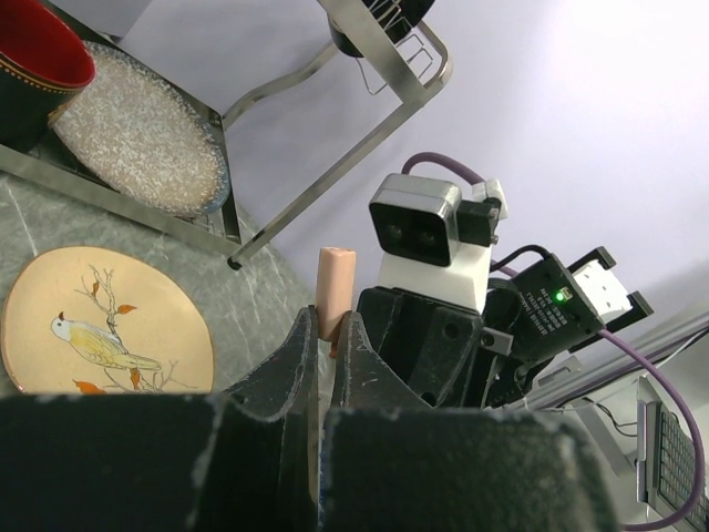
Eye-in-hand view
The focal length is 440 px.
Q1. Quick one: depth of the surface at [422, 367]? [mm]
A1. Estimated at 195 millimeters.

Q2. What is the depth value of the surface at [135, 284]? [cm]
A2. Estimated at 46.0 centimeters.

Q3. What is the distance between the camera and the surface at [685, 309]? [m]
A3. About 0.720 meters.

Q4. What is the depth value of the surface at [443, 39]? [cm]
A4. 69.0 centimeters or so.

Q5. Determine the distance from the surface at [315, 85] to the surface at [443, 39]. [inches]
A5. Around 8.9 inches.

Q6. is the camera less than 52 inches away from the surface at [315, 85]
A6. Yep

